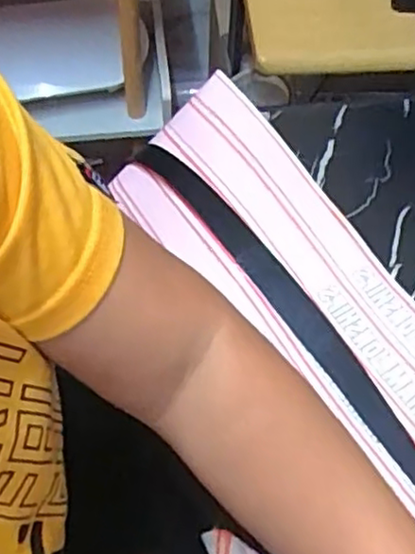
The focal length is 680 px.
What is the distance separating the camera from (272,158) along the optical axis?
57.0 cm

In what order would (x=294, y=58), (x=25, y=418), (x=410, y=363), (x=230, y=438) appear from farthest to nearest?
(x=294, y=58)
(x=410, y=363)
(x=230, y=438)
(x=25, y=418)

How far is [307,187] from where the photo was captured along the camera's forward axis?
0.558 meters

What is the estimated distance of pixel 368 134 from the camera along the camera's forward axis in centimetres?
62.5

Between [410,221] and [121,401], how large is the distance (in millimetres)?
312

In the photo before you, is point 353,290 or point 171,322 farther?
point 353,290

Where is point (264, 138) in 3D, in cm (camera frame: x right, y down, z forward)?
(4.9, -12.0, 58.2)

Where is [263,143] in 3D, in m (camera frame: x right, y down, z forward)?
(0.048, -0.115, 0.578)

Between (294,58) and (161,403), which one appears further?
(294,58)

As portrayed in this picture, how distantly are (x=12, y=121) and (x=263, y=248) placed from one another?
279 millimetres

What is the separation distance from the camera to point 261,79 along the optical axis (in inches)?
33.38

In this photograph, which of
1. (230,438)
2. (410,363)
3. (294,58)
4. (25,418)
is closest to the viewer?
(25,418)

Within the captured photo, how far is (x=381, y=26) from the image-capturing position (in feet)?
2.161

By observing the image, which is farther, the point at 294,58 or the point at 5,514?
the point at 294,58

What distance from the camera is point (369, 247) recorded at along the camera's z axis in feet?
1.770

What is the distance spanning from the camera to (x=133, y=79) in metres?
0.992

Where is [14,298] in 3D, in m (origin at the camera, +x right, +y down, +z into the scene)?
(-0.081, 0.009, 0.286)

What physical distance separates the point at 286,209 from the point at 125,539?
0.915ft

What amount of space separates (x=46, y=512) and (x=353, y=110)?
0.450 m

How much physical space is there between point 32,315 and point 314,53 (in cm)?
43.1

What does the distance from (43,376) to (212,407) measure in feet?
0.283

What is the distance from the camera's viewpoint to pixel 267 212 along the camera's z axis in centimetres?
54.6

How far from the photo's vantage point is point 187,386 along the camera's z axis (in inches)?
13.92
